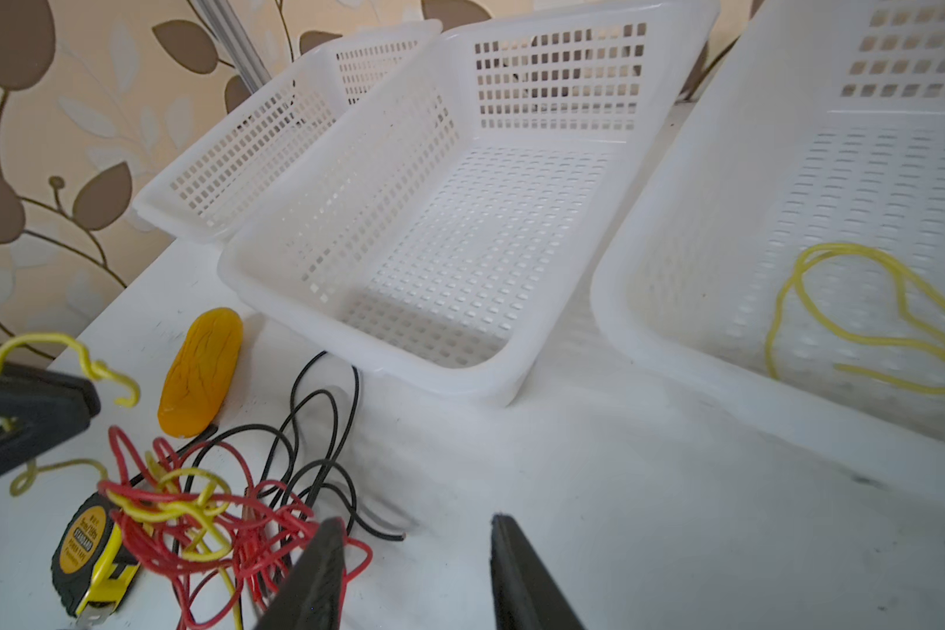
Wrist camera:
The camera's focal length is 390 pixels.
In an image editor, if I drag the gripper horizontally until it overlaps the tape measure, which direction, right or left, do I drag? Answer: left
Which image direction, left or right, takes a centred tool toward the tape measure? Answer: left
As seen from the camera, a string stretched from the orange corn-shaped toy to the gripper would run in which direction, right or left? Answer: right
